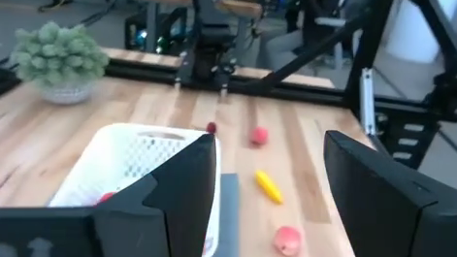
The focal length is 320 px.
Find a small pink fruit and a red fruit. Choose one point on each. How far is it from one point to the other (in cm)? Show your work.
Small pink fruit: at (287, 240), depth ≈ 36.0 cm
Red fruit: at (259, 137), depth ≈ 56.3 cm
Difference across the image ≈ 9.1 cm
Depth difference = 56.3 - 36.0 = 20.3 cm
Straight-line distance = sqrt(difference across the image^2 + depth difference^2) = sqrt(9.1^2 + 20.3^2) = 22.2 cm
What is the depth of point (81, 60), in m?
0.546
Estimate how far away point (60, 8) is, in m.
4.375
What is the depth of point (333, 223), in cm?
42.2
